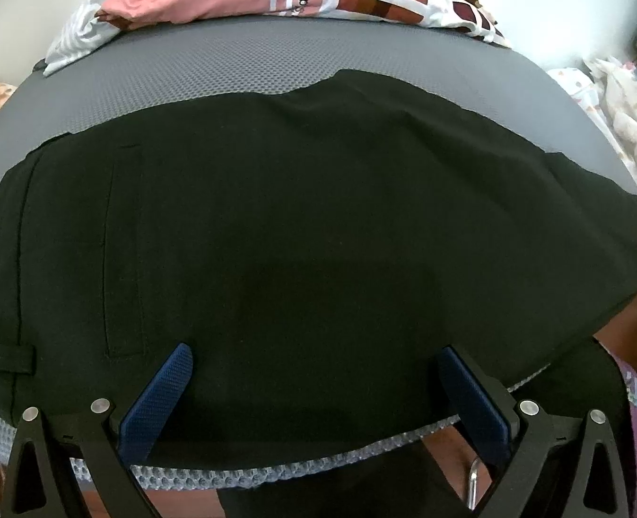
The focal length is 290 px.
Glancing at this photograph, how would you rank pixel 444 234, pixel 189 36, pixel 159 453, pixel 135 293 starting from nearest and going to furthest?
pixel 159 453 < pixel 135 293 < pixel 444 234 < pixel 189 36

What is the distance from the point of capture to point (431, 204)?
0.153 meters

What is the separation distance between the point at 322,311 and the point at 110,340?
0.092 metres

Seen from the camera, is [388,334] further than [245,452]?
Yes

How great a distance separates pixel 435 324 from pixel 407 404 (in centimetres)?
3.8

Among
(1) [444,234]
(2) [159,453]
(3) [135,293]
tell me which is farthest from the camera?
(1) [444,234]

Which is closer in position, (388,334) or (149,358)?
(149,358)

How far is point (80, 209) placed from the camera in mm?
114

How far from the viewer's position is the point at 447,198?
0.157m

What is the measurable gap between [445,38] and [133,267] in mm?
545

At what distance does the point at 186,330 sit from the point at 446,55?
44.5 centimetres

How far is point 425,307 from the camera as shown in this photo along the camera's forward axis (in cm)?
12.6

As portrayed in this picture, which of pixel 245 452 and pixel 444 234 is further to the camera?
pixel 444 234

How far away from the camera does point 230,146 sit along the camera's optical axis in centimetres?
14.6

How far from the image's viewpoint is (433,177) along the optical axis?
16.3cm

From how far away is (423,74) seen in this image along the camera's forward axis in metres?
0.261

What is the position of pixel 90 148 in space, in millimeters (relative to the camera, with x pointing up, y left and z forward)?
(68, 140, 129)

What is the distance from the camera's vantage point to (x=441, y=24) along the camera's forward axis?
0.357 metres

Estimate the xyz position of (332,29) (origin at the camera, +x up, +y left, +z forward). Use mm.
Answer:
(300, -19, 295)

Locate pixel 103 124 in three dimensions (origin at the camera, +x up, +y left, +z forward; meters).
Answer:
(0.089, 0.141, 0.138)

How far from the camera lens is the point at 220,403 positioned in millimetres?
97

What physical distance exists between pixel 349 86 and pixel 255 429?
0.218 m
